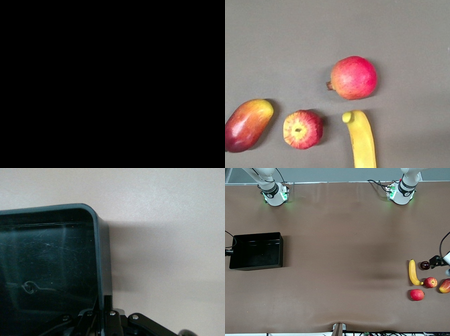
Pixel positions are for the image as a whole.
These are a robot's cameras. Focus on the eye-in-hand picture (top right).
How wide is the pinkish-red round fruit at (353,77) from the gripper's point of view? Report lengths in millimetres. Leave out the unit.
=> 77
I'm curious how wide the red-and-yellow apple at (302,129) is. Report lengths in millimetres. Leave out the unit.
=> 67
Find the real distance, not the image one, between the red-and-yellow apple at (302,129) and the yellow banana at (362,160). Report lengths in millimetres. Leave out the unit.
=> 114
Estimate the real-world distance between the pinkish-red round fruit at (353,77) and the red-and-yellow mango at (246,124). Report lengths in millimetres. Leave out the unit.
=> 209
